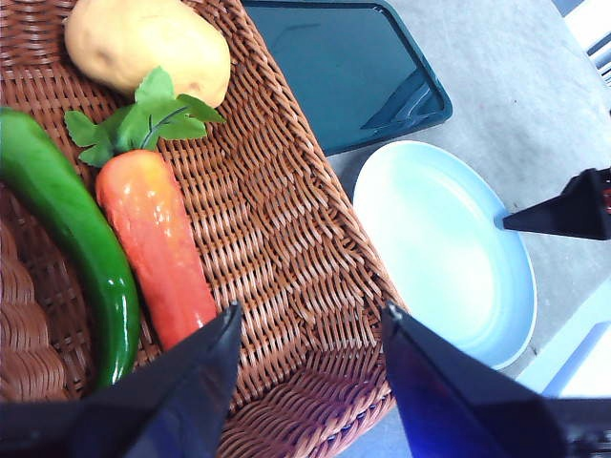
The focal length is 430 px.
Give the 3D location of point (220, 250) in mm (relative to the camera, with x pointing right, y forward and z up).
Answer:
(-57, 265, -13)

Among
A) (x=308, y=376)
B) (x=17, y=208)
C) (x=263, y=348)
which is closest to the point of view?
(x=308, y=376)

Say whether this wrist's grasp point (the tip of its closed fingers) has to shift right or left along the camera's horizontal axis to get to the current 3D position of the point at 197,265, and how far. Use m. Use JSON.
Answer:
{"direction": "left", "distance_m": 0.060}

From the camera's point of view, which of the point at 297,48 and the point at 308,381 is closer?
the point at 308,381

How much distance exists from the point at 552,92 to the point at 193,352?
0.742m

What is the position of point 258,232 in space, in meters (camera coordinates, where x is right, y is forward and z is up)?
(-0.036, 0.284, -0.002)

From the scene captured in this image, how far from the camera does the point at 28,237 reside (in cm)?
21.6

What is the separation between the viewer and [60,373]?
0.585ft

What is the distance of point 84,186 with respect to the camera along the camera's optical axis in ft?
0.694

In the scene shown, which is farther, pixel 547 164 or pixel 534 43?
pixel 534 43

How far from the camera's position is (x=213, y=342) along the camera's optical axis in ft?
0.293

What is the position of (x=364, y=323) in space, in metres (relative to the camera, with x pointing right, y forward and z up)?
(0.031, 0.263, -0.057)

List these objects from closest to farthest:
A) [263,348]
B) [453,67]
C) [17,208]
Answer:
[17,208] < [263,348] < [453,67]

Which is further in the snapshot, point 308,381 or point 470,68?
point 470,68

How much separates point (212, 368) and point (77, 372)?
152mm

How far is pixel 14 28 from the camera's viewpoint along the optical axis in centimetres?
24.2

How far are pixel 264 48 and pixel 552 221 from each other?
292mm

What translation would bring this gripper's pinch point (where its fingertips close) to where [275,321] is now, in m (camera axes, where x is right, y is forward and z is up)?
(-0.023, 0.136, -0.030)

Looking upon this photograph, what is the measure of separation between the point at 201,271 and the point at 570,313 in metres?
0.403

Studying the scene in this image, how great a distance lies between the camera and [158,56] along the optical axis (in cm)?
23.4

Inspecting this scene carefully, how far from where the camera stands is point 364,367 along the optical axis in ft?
0.296

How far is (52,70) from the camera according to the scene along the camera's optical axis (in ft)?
0.850

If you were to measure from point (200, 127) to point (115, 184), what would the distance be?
62mm

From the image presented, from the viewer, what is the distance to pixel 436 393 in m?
0.076

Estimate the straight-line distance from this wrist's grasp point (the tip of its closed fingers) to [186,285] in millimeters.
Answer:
108

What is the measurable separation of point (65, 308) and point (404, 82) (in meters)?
0.381

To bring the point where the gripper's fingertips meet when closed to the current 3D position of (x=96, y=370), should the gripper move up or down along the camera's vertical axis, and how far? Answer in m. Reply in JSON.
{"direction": "down", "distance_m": 0.039}
